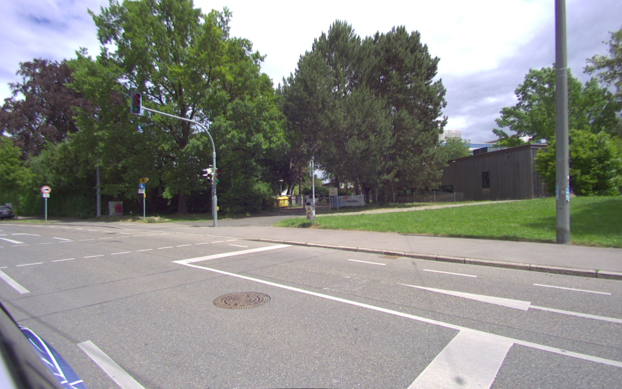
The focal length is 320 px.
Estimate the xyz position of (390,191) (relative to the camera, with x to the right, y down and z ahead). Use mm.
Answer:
(8564, -176, 32833)

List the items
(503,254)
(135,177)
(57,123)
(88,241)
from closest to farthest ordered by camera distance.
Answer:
(503,254)
(88,241)
(135,177)
(57,123)

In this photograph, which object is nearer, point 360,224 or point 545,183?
point 360,224

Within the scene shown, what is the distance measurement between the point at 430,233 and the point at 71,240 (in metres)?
14.7

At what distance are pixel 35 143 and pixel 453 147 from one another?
6549 centimetres

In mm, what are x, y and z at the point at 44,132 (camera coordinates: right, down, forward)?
(-29880, -6707, 36873)

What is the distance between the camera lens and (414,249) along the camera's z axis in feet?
29.9

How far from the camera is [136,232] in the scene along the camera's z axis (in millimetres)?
18257

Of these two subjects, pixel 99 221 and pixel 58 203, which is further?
pixel 58 203

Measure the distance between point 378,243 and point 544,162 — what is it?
1962 cm

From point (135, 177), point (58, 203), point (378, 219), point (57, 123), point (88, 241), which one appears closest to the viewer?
point (88, 241)

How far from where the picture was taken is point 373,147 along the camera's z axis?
80.5 feet

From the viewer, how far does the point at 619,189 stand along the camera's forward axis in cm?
1989

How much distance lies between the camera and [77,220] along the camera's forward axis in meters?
28.8

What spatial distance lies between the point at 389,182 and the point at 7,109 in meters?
45.2

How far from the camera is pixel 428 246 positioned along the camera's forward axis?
9.58 m

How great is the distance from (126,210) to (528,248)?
32.5 metres

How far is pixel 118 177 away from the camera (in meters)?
30.7

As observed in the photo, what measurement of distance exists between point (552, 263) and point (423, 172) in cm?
2282

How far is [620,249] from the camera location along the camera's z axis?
814 centimetres

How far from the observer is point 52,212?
3250 centimetres

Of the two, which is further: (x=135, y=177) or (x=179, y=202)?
(x=179, y=202)

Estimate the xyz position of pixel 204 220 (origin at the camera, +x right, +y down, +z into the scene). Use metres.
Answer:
(-8.20, 2.10, 25.99)
